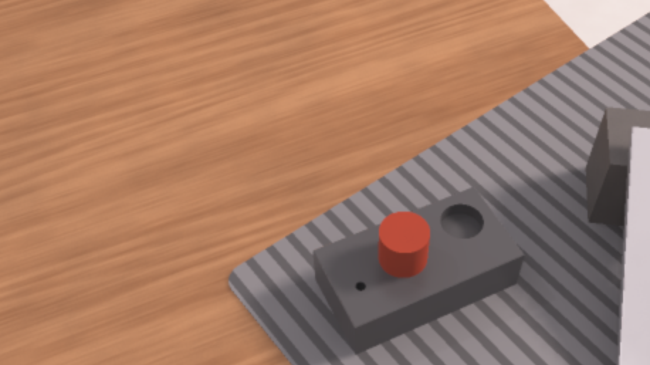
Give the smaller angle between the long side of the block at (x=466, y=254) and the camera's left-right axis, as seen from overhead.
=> roughly 24°
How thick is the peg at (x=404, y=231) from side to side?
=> roughly 2 cm
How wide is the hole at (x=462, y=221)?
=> roughly 2 cm
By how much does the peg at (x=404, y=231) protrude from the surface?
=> roughly 2 cm
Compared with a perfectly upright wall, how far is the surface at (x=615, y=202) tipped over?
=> roughly 0°
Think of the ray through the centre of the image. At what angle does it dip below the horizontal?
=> roughly 51°
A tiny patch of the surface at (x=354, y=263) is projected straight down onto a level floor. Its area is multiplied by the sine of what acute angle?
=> roughly 90°
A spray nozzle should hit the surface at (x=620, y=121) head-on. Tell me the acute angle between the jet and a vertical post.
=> roughly 0°
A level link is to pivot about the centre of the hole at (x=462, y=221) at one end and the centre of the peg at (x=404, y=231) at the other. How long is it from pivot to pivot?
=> roughly 3 cm
